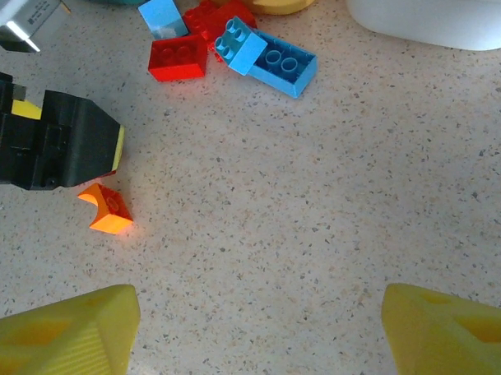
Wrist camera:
Operator: Working up from the photo's lower edge, would the orange lego at (x=104, y=209) be met sooner than the red lego at (x=178, y=56)?
Robot: yes
Operator: Would a rule saying the gripper must be to the right of the red lego at (x=178, y=56), in the camera's view, be satisfied?
Robot: yes
